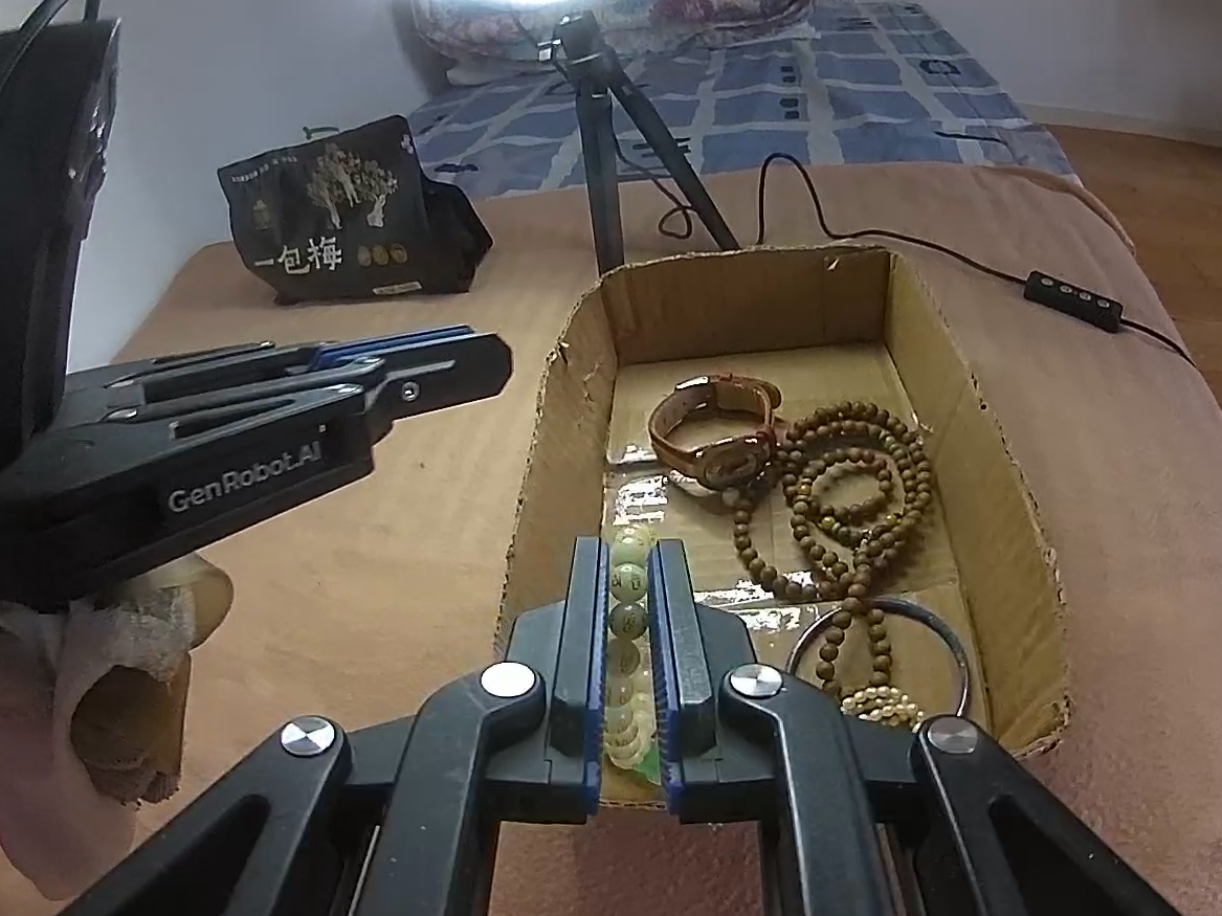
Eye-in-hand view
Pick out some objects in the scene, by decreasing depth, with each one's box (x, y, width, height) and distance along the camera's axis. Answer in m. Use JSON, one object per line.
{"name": "black snack bag", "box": [219, 116, 273, 187], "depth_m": 0.474}
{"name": "cardboard box", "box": [499, 245, 570, 511], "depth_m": 0.340}
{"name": "black inline cable controller", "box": [1024, 271, 100, 62], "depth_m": 0.312}
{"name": "brown leather watch", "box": [648, 374, 133, 117], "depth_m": 0.278}
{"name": "brown wooden bead necklace", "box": [724, 401, 208, 296], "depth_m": 0.252}
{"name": "pearl bead bracelet", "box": [602, 524, 54, 245], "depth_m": 0.107}

